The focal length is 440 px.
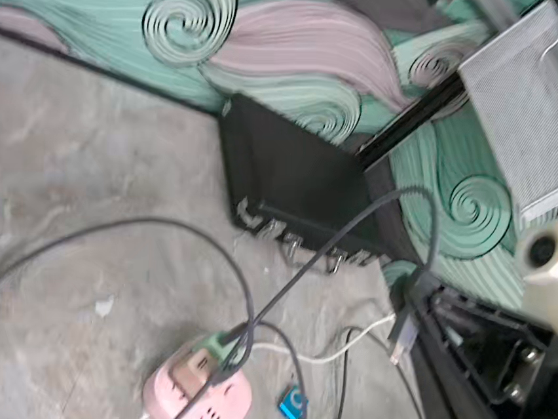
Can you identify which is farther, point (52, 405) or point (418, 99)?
point (418, 99)

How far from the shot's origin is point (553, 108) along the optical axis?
673 millimetres

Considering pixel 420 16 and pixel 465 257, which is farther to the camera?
pixel 465 257

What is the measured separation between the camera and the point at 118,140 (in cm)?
59.2

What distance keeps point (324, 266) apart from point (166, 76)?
36.5cm

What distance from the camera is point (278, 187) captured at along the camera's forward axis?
651 millimetres

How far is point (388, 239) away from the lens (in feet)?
3.075

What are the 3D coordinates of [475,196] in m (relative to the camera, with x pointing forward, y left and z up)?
(0.815, -0.369, 0.019)

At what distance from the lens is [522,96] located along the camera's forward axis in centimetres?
70.8

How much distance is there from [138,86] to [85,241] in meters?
0.263

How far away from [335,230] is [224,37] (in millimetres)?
310

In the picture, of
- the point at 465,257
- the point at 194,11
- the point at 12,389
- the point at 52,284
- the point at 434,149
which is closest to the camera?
the point at 12,389

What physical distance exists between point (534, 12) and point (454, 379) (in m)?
0.720

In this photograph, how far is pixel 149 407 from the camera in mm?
422

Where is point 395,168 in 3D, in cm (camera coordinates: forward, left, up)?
(95.3, -25.3, 7.5)

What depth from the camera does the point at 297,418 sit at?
20.73 inches

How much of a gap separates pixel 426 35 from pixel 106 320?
65.9 cm

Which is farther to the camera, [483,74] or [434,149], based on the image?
[434,149]

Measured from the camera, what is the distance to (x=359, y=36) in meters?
0.753

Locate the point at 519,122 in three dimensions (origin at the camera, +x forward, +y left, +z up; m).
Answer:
(0.701, -0.382, 0.124)

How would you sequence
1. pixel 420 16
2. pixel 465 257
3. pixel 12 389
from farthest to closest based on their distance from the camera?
pixel 465 257 → pixel 420 16 → pixel 12 389

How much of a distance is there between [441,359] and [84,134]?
19.78 inches

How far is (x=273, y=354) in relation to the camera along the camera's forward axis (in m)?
0.569
